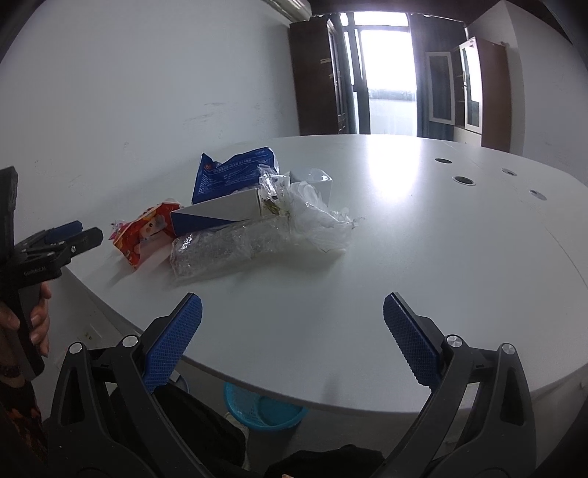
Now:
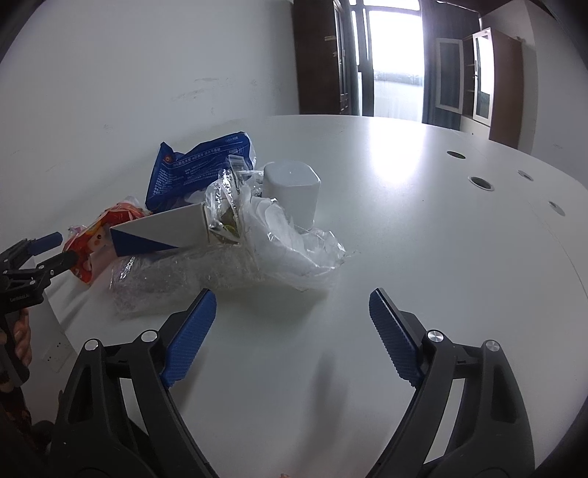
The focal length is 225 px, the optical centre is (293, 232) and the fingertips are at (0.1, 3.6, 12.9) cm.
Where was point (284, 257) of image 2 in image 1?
[317, 217]
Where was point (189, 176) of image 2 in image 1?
[227, 180]
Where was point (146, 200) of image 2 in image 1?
[193, 197]
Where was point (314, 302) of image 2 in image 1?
[335, 259]
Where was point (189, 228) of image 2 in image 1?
[245, 206]
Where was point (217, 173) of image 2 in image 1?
[252, 176]
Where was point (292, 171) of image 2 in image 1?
[311, 174]
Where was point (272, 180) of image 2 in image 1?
[298, 178]
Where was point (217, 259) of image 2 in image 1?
[266, 227]
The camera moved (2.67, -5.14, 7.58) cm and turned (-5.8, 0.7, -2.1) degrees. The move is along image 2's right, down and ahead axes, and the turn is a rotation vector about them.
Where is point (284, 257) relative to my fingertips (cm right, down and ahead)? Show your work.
Match in image 1: (317, 217)
Lens distortion: small
With the camera's turn undone = (317, 217) rotated by (5.8, -0.7, 2.1) degrees = (315, 195)
Shift in y = 195 - 257 = -62 px
Pixels from centre = 195 - 232 = -37 px
Depth = (focal length * move down - pixels from centre * move ahead) / shift = (225 * (-5.14) - (-37) * 7.58) / (-62) = (-1156.5 - (-280.46)) / (-62) = -876.04 / (-62) = 14.1 cm
Right of the camera = (x - centre x) * depth / focal length = (284 - 293) * 14.1 / 225 = -0.6 cm
Down from the camera = (y - centre y) * depth / focal length = (257 - 232) * 14.1 / 225 = 1.6 cm
From the fingertips = (right, down, depth) - fingertips = (-0.6, 1.6, 14.1) - (0.1, 3.6, 12.9) = (-0.7, -2.0, 1.2) cm
Between the fingers? no
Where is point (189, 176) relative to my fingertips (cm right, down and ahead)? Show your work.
Match in image 1: (227, 180)
Lens distortion: too large to triangulate
Estimated depth ~ 26.0 cm
Right of the camera ~ -13.4 cm
Down from the camera ~ -7.2 cm
From the fingertips = (right, down, depth) - fingertips = (-13.4, -7.2, 26.0) - (0.1, 3.6, 12.9) = (-13.5, -10.8, 13.1) cm
Between the fingers? no
